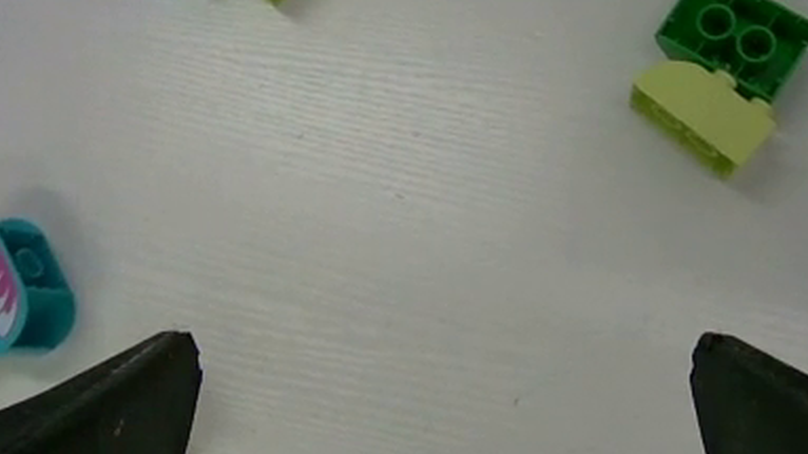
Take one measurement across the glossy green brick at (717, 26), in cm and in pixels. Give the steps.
Actual size ≈ 4.7 cm
Opposite edges: (675, 4), (794, 68)
Size in the image = √((794 - 675)² + (68 - 4)²) = 135 px
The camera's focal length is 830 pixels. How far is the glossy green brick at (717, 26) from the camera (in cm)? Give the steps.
Distance from the camera = focal length · actual size / size in the image = 830 · 4.7 / 135 = 28.9 cm
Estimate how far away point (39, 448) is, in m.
0.10
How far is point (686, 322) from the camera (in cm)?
30.2
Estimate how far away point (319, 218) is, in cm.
33.3
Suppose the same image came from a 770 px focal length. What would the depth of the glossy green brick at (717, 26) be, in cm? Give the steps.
Distance from the camera = focal length · actual size / size in the image = 770 · 4.7 / 135 = 26.8 cm
